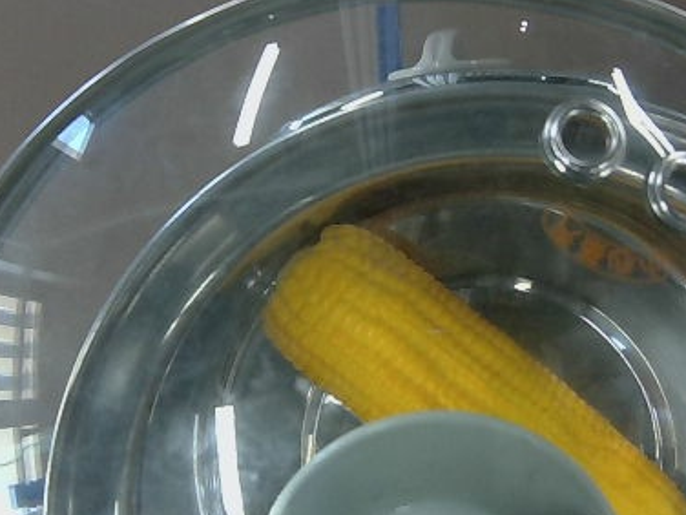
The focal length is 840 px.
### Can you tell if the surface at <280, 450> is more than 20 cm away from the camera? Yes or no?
Yes.

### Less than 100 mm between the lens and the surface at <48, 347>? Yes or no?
No.

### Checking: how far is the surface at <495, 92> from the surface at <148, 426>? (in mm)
131

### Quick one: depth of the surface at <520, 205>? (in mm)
242

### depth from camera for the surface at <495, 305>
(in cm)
27.1

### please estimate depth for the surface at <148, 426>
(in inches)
9.4

